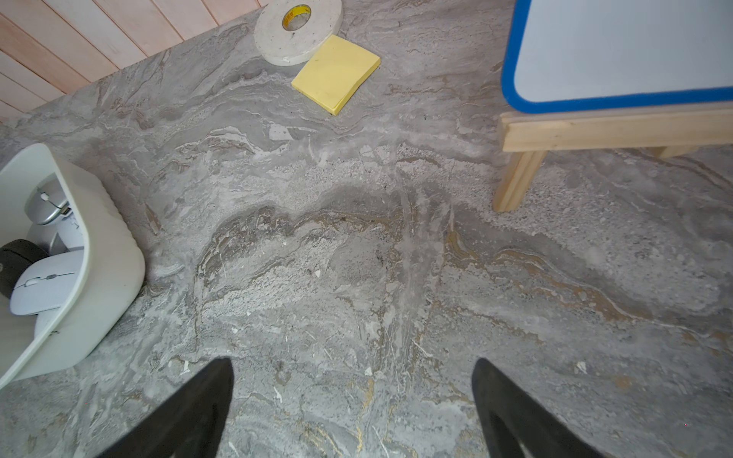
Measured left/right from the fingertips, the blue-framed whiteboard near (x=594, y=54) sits 11.2cm to the right.
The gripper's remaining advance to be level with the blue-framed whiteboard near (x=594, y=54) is 7.8cm.
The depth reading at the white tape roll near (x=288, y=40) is 33.5cm.
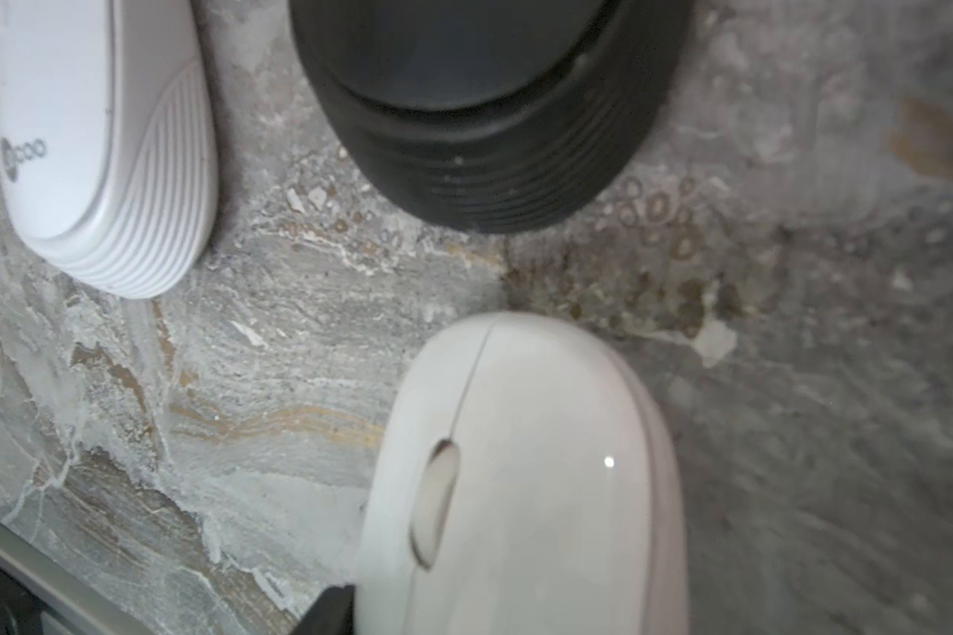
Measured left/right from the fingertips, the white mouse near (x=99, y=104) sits 7.9cm to the left.
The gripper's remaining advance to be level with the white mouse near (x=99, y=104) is 4.6cm.
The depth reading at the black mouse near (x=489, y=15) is 5.6cm.
